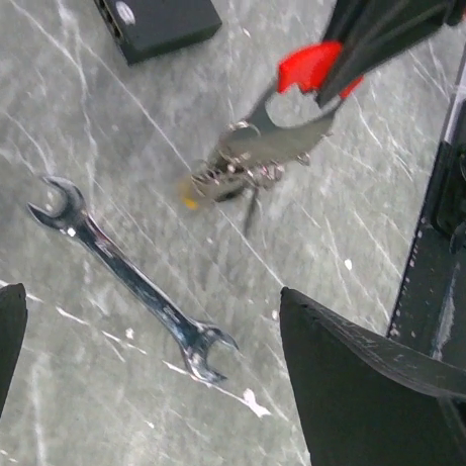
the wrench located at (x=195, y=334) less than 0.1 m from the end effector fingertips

No.

